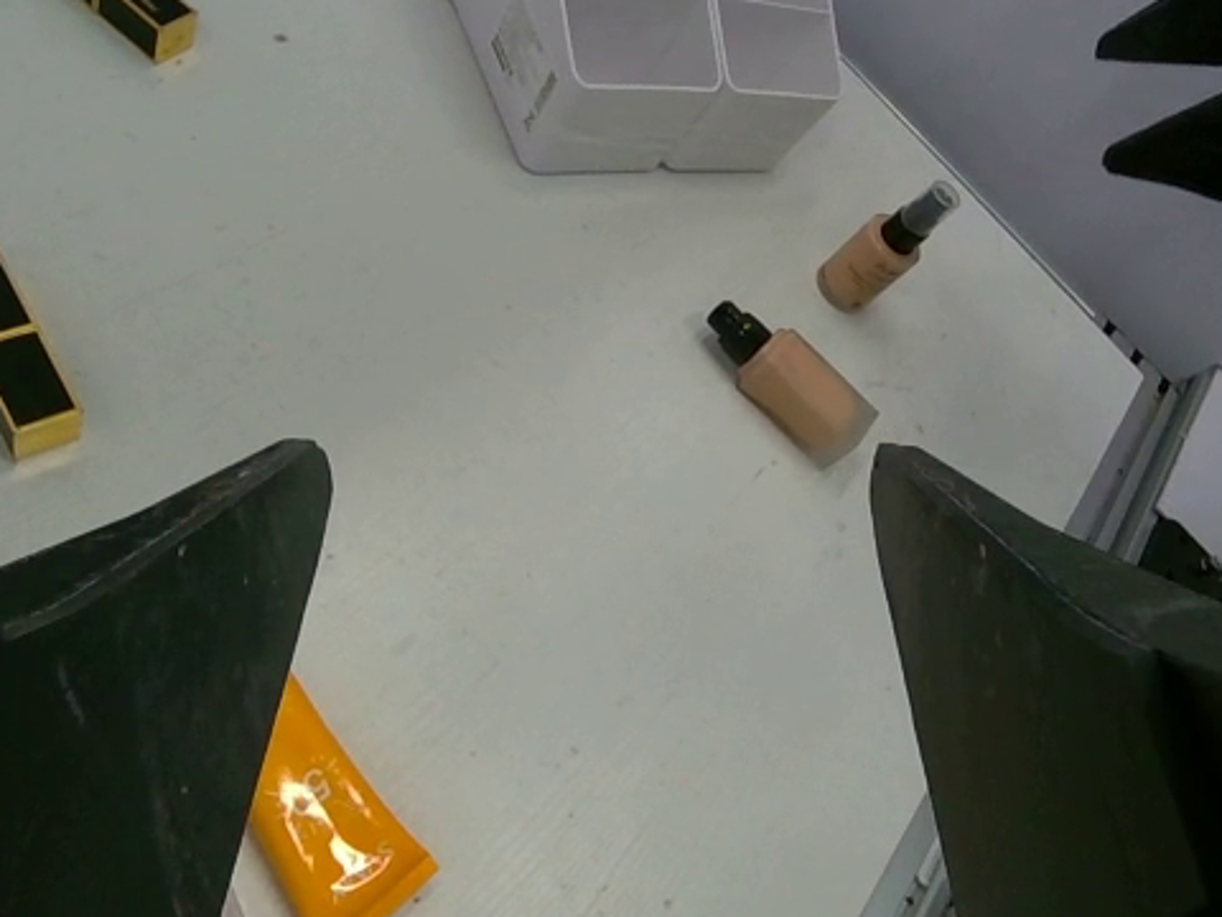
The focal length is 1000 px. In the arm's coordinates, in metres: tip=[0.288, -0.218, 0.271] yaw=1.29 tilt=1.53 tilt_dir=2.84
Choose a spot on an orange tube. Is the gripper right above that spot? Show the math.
Orange tube: at (347, 859)
Going straight down, the gripper lands at: (282, 799)
Gap right in the image ≈ 0.024 m
Gap up in the image ≈ -0.015 m
Image right, in the arm's axes = (cos(yaw), sin(yaw)) = (cos(1.29), sin(1.29)) = (0.277, 0.961)
Image up, in the arm's axes = (-sin(yaw), cos(yaw)) = (-0.961, 0.277)
Move = gap right · image right + gap up · image up = 0.024 · (0.277, 0.961) + (-0.015) · (-0.961, 0.277) = (0.021, 0.019) m
New position = tip + move = (0.288, -0.218) + (0.021, 0.019) = (0.309, -0.199) m
Distance to move = √(0.021² + 0.019²) = 0.028 m
Lined up (within 0.02 m)? 0.028 ≥ 0.02, so no
